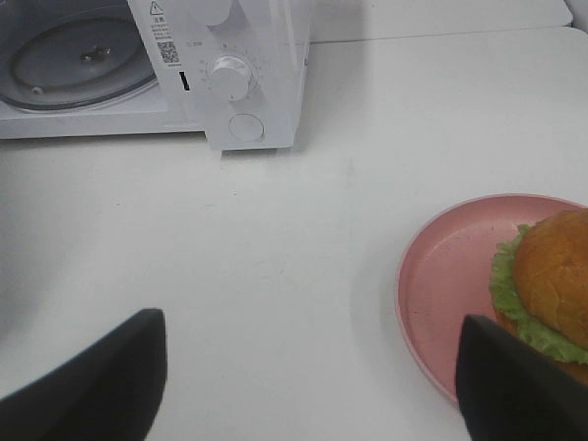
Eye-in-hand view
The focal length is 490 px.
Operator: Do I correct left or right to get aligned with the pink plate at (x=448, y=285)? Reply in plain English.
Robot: Horizontally, the pink plate at (x=448, y=285) is offset from the gripper to the right.
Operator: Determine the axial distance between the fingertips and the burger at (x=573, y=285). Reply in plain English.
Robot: Only counting the approach direction, the burger at (x=573, y=285) is forward of the fingertip plane by 15.4 centimetres.
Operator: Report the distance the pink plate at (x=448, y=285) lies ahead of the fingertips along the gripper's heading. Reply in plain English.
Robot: Only counting the approach direction, the pink plate at (x=448, y=285) is forward of the fingertip plane by 24.6 centimetres.
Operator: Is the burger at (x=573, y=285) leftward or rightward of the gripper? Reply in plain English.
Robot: The side of the gripper that the burger at (x=573, y=285) is on is the right.
